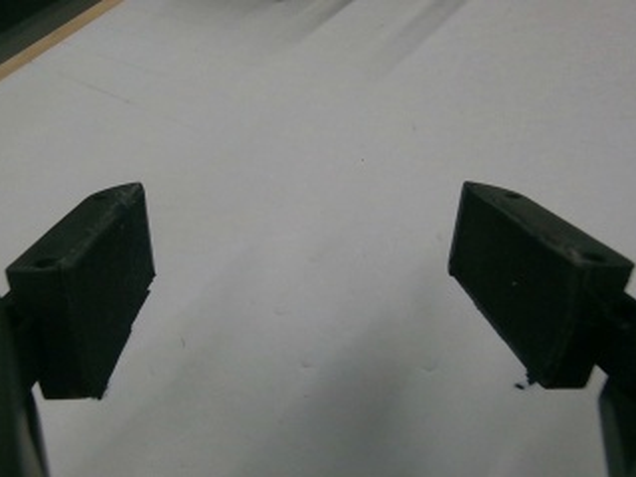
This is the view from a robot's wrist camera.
Please compute the straight-line distance between the surface at (102, 154) and the surface at (163, 104). Answer: The direct distance between the surface at (102, 154) and the surface at (163, 104) works out to 2 inches.
How far from the surface at (507, 74) is the surface at (130, 197)? Answer: The distance from the surface at (130, 197) to the surface at (507, 74) is 7 inches.
Estimate the distance between the camera and the surface at (102, 154). Answer: The depth of the surface at (102, 154) is 9 inches.
Depth to the surface at (507, 74), please. Answer: The camera sees the surface at (507, 74) at a depth of 8 inches.
which is nearer, the surface at (150, 90) or the surface at (130, 197) Answer: Measured from the camera, the closer of the surface at (150, 90) and the surface at (130, 197) is the surface at (130, 197).
